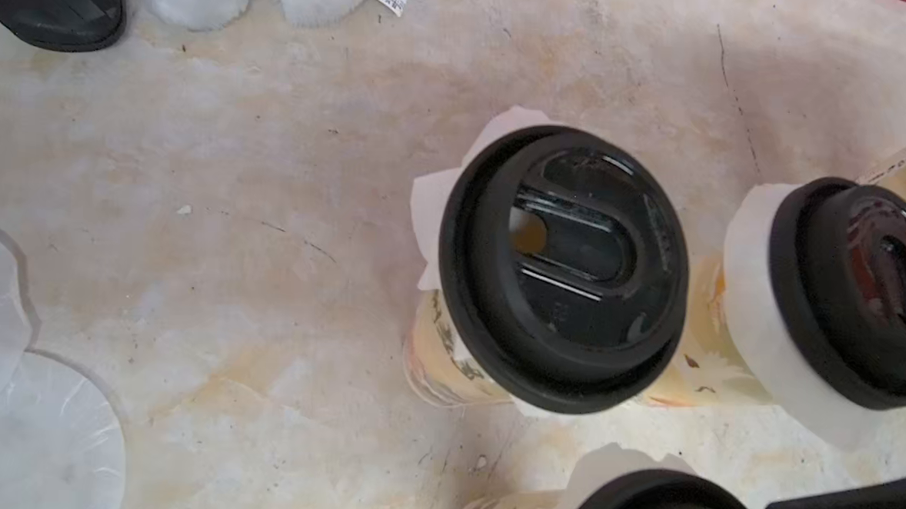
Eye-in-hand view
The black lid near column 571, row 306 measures 7.8cm across.
